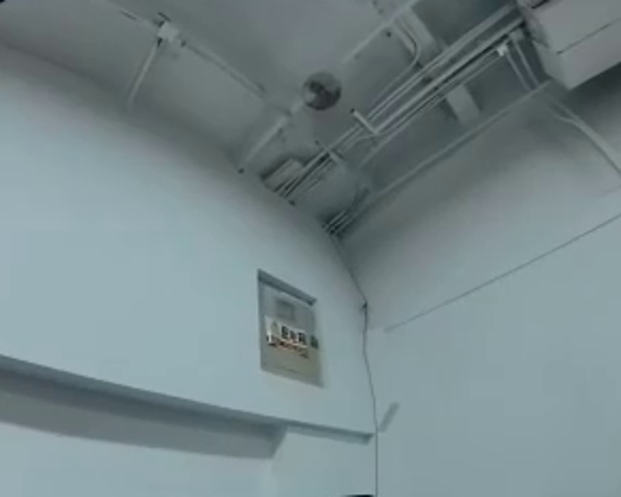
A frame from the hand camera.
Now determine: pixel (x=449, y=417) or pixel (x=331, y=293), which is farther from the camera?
pixel (x=331, y=293)
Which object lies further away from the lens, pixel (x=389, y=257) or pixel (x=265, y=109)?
pixel (x=389, y=257)
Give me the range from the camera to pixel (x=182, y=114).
1.83 metres
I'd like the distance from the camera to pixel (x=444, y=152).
2.17 metres
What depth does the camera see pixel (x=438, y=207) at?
2.16 metres
